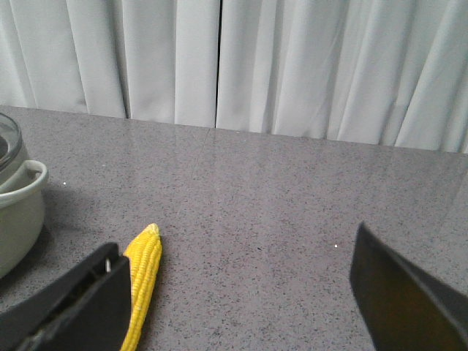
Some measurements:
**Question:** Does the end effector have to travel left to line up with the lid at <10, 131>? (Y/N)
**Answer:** Y.

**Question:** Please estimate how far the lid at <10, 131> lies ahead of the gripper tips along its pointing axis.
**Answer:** Still 307 millimeters.

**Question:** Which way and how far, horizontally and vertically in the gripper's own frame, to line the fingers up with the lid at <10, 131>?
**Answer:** It's 260 millimeters to the left and 38 millimeters down in the gripper's frame.

